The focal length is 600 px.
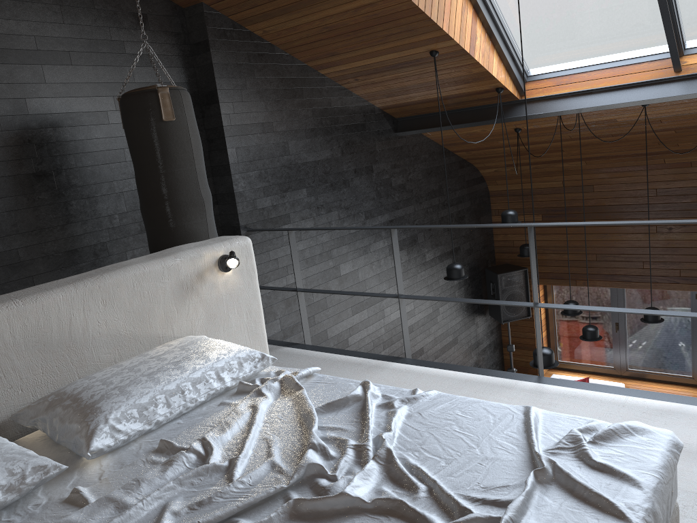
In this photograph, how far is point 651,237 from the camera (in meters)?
7.30

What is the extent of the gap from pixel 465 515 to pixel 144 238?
136 inches

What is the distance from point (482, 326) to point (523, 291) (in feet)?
2.46

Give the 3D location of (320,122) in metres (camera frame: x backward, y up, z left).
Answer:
(-5.51, 1.25, 0.26)

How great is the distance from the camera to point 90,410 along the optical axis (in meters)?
1.97

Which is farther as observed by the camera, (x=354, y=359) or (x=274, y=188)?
(x=274, y=188)

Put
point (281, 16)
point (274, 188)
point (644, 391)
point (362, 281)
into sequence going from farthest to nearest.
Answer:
point (362, 281), point (274, 188), point (281, 16), point (644, 391)

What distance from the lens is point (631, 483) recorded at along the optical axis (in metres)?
1.43

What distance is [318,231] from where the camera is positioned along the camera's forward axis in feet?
18.1

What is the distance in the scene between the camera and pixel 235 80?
15.4ft

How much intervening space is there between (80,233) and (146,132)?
0.93 metres

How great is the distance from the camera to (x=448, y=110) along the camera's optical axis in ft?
20.0

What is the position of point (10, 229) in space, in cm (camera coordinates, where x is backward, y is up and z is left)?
(-355, 18, 199)

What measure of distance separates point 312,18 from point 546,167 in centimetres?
420

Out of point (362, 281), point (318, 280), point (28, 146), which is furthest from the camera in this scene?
point (362, 281)

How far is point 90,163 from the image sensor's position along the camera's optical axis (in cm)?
396

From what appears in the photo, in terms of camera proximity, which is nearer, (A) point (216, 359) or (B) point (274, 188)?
(A) point (216, 359)

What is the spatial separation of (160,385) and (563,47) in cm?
465

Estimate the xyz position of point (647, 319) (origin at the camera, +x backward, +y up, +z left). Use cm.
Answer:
(-581, -57, -288)

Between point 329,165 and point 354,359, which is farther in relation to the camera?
point 329,165

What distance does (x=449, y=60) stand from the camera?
4984 mm

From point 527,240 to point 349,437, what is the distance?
6905 millimetres

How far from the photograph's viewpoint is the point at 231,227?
482 centimetres
